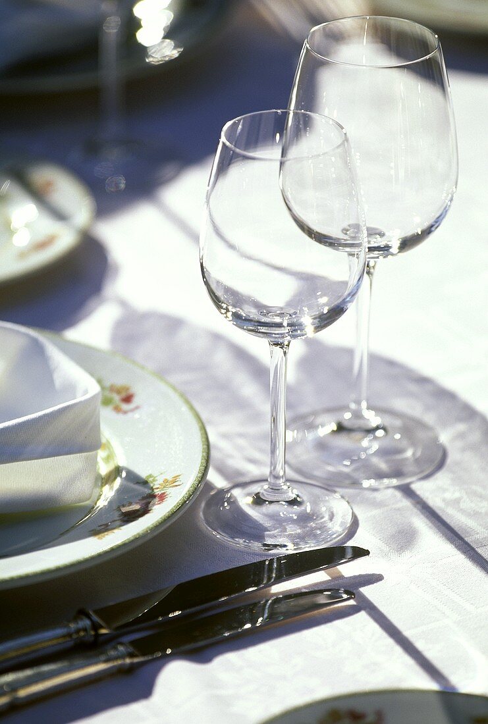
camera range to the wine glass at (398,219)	0.68 m
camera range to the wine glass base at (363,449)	0.73 m
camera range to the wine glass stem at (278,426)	0.66 m
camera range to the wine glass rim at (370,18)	0.71 m
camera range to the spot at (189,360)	0.80 m
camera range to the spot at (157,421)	0.69 m
